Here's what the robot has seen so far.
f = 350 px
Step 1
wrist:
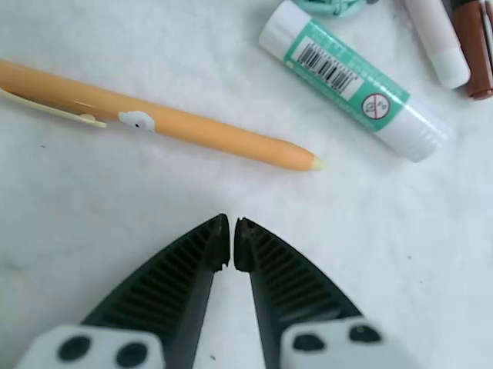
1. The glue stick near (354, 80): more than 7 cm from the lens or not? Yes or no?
Yes.
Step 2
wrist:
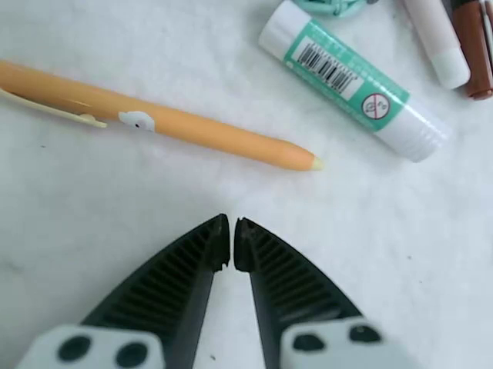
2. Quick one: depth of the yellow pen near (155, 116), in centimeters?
13.2 cm.
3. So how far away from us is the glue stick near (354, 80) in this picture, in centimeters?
14.3 cm.
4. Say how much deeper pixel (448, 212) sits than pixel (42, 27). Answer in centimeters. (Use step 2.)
2.4 cm.
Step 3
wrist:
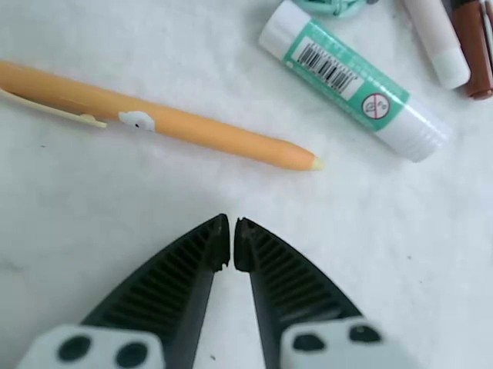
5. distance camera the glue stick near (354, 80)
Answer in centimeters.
14.4 cm.
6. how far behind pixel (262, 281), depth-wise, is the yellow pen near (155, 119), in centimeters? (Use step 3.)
3.1 cm.
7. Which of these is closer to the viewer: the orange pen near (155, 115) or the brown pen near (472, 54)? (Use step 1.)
The orange pen.
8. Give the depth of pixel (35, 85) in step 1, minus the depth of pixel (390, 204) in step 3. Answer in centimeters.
-3.6 cm.
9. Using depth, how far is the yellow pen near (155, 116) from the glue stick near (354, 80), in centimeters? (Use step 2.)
8.2 cm.
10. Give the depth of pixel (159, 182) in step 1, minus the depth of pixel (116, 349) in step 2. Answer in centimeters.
7.1 cm.
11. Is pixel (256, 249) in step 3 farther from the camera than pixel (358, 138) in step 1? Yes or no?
No.
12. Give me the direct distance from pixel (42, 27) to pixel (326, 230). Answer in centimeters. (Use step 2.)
14.7 cm.
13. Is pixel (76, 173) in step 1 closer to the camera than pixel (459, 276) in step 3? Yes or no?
Yes.
